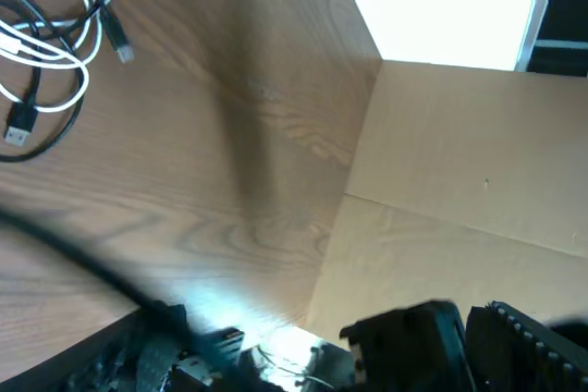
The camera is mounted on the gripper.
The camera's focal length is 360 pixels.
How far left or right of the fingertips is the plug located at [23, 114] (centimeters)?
Close to 25.2 cm to the left.
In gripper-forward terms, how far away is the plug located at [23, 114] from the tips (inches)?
Close to 8.6 in.
